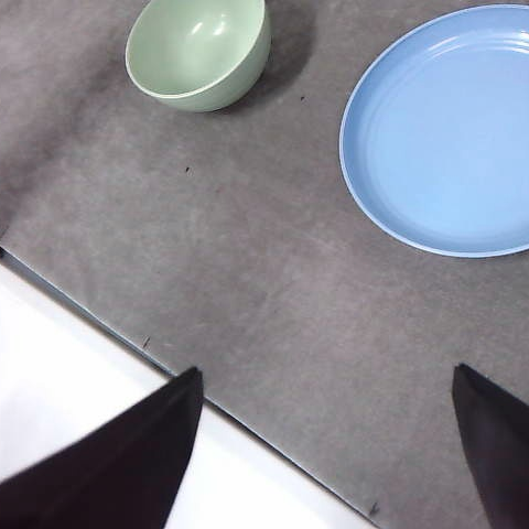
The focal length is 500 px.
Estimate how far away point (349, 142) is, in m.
0.387
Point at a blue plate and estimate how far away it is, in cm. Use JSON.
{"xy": [490, 126], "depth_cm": 36.8}
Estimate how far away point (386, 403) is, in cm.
33.4
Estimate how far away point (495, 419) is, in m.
0.095
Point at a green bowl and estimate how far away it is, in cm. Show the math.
Pixel: (197, 54)
Edge pixels: (126, 55), (267, 55)
Size in pixels = 267 - 126 = 141 px
True size ~ 13.1 cm
Depth = focal length * true size / size in pixels = 500 * 13.1 / 141 = 46.5 cm
